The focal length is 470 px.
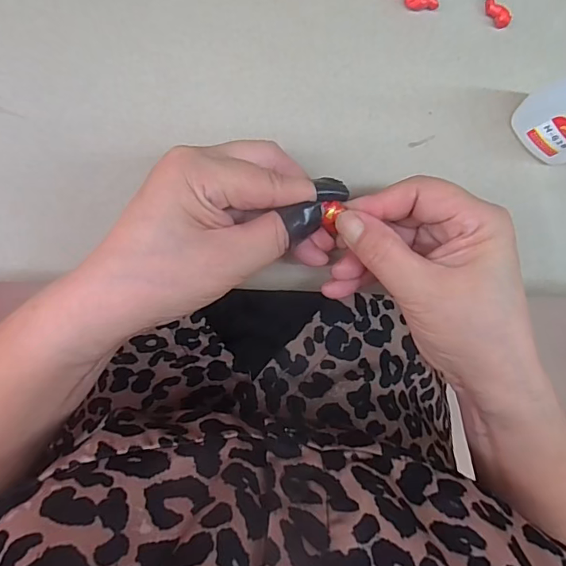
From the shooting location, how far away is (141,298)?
0.198m

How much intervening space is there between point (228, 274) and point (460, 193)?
0.112 m

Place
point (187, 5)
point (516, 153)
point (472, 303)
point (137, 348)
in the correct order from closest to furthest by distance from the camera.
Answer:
point (472, 303)
point (187, 5)
point (516, 153)
point (137, 348)

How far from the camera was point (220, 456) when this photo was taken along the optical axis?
21.6 cm

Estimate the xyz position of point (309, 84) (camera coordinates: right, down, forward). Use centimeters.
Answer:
(1.4, -10.9, 25.0)

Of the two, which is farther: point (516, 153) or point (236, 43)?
point (516, 153)

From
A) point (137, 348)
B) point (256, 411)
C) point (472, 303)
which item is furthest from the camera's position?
point (137, 348)

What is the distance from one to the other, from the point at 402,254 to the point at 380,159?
2.86 inches

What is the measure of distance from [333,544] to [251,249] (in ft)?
0.390

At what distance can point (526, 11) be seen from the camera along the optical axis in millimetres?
257

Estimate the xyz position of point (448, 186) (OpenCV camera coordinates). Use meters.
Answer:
(0.077, -0.045, 0.215)

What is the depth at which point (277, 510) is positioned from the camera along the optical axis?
7.51 inches

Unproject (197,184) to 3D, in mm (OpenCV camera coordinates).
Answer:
(-35, -41, 192)

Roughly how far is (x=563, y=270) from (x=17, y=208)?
309mm

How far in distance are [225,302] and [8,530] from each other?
23.1cm

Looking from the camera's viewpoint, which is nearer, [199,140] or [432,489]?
[432,489]

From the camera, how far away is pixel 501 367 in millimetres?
213

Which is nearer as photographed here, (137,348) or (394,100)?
(394,100)

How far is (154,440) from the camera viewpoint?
22.3cm

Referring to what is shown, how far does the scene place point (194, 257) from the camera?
195 mm

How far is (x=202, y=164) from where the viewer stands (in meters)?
0.193

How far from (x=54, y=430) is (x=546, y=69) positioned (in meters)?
0.335

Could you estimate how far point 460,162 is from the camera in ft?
0.865
